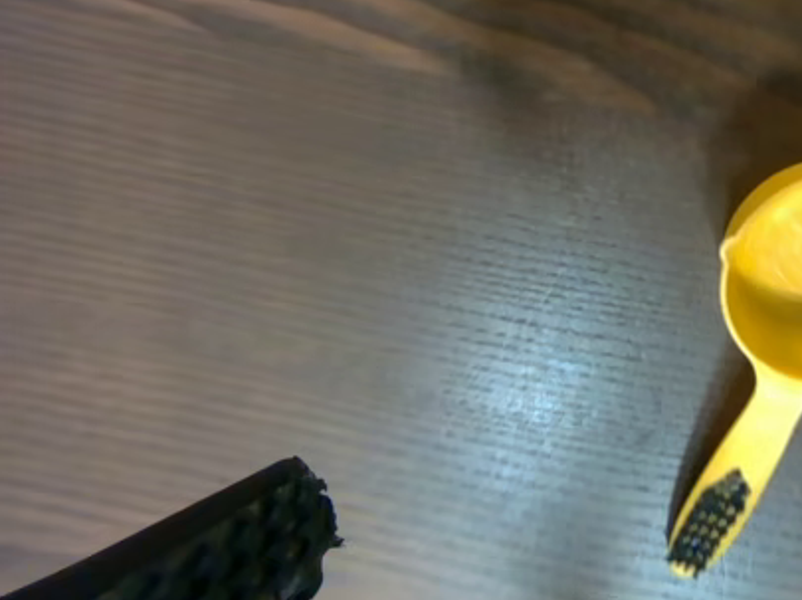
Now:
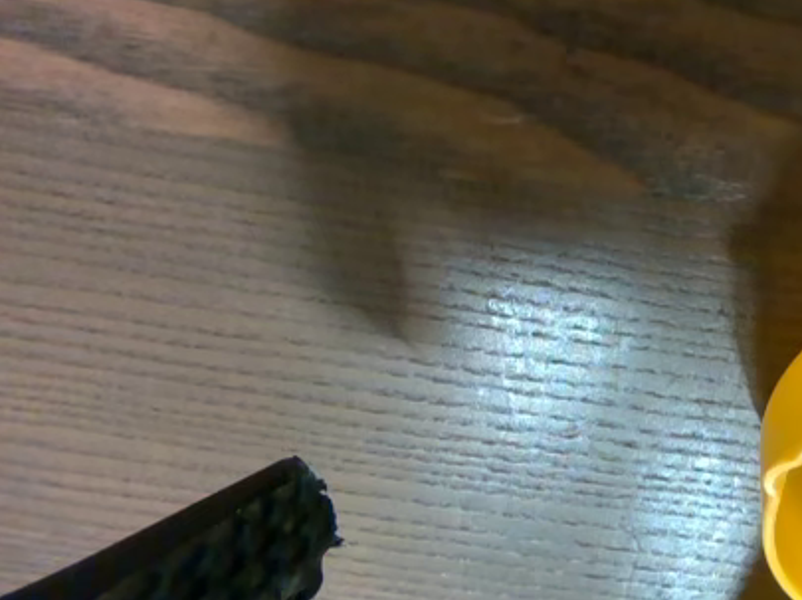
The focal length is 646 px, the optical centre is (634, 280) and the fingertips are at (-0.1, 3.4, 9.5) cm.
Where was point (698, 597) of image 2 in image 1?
[680, 401]
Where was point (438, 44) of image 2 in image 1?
[549, 23]
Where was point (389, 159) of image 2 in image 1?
[513, 87]
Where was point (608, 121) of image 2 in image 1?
[639, 70]
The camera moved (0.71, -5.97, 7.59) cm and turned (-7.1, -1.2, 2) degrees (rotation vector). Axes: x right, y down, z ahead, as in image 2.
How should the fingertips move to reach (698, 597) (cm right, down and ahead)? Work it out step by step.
In image 1: (680, 401)
Lens distortion: small
With the camera's turn undone = (680, 401) rotated by (7.1, 1.2, -2) degrees = (696, 318)
Disparity in y = 318 - 597 = -279 px
Pixels from centre = 318 - 280 = 38 px
Depth = (focal length × move down - pixels from centre × move ahead) / disparity = (646 × (-5.97) - 38 × 7.59) / (-279) = (-3856.62 - 288.42) / (-279) = -4145.04 / (-279) = 14.9 cm
Right of the camera = (x - centre x) × depth / focal length = (698 - 634) × 14.9 / 646 = 1.5 cm
Down from the camera = (y - centre y) × depth / focal length = (597 - 280) × 14.9 / 646 = 7.3 cm
From the fingertips = (right, down, depth) - fingertips = (1.5, 7.3, 14.9) - (-0.1, 3.4, 9.5) = (1.6, 3.9, 5.4) cm
Is that point where the fingertips would close? no
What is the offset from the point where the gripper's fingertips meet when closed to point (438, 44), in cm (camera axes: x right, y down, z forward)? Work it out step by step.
In image 1: (549, 23)
Lens distortion: small
With the camera's turn undone = (549, 23) rotated by (7.1, 1.2, -2) degrees = (547, -71)
Disparity in y = -71 - 44 = -115 px
Pixels from centre = -71 - 280 = -351 px
Depth = (focal length × move down - pixels from centre × move ahead) / disparity = (646 × (-5.97) - (-351) × 7.59) / (-115) = (-3856.62 - (-2664.09)) / (-115) = -1192.53 / (-115) = 10.4 cm
Right of the camera = (x - centre x) × depth / focal length = (438 - 634) × 10.4 / 646 = -3.2 cm
Down from the camera = (y - centre y) × depth / focal length = (44 - 280) × 10.4 / 646 = -3.8 cm
From the fingertips = (right, down, depth) - fingertips = (-3.2, -3.8, 10.4) - (-0.1, 3.4, 9.5) = (-3.1, -7.2, 0.9) cm
Is that point where the fingertips would close? no
